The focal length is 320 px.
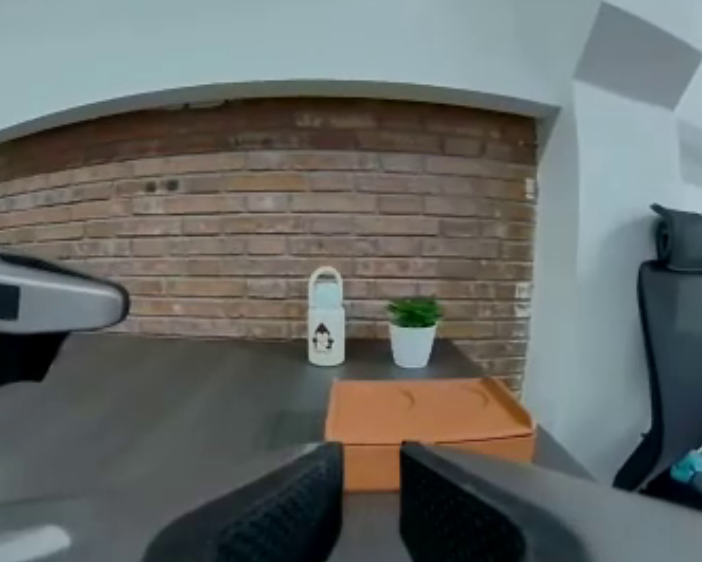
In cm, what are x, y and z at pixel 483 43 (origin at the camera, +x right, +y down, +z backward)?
(34.1, -62.9, -69.1)

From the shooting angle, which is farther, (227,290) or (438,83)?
(227,290)

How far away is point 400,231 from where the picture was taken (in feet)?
2.883

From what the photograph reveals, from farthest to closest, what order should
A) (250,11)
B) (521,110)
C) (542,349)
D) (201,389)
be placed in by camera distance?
(542,349)
(521,110)
(250,11)
(201,389)

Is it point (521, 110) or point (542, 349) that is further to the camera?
point (542, 349)

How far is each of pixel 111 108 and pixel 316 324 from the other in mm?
866

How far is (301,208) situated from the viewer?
0.870 metres

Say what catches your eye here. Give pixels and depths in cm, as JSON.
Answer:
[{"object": "box", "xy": [428, 425], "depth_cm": 34.7}]

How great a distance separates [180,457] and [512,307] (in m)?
0.912

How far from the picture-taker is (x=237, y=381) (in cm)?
62.7

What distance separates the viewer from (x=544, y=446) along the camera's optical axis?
383mm

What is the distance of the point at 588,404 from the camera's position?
0.726 meters

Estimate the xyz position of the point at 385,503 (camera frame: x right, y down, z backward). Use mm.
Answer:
(37, 246, -308)

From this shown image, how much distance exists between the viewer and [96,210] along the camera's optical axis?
86.1 cm

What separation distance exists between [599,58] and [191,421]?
1195mm

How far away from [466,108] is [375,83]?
1.002 ft

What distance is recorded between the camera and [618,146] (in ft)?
2.161

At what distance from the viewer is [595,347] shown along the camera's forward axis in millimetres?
710
